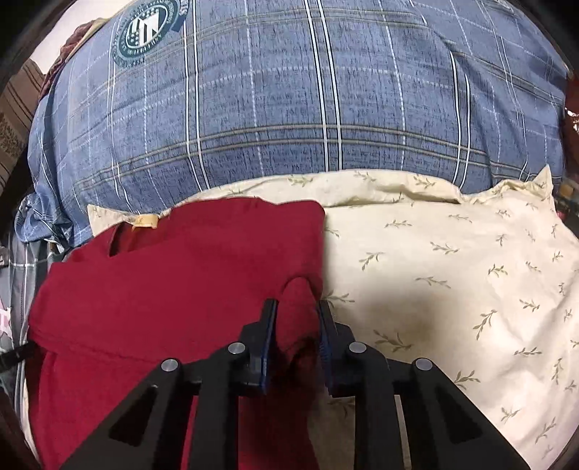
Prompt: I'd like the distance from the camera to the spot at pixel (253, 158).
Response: 22.7 centimetres

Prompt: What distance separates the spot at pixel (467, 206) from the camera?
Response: 19.1 centimetres

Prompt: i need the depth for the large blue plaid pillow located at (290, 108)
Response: 19.8 centimetres

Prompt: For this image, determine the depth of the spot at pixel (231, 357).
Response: 7.1 centimetres

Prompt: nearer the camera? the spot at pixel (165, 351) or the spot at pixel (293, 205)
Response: The spot at pixel (165, 351)

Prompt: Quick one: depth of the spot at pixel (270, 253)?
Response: 14.9 centimetres

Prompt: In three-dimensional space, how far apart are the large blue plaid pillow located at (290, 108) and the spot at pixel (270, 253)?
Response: 15.6 centimetres

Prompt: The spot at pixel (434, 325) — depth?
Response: 11.3 centimetres

